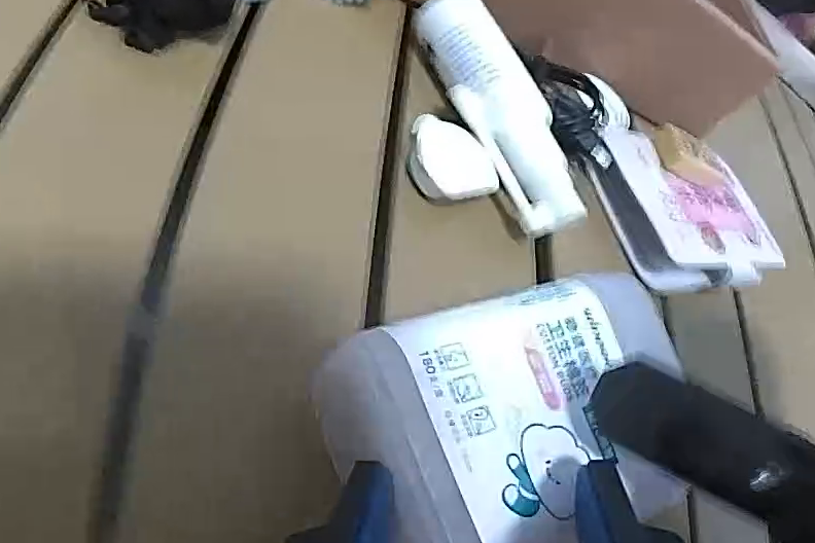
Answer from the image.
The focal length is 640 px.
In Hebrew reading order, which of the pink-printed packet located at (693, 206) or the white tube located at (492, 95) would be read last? the white tube
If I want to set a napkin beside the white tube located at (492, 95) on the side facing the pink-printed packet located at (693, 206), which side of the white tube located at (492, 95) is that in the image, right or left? right
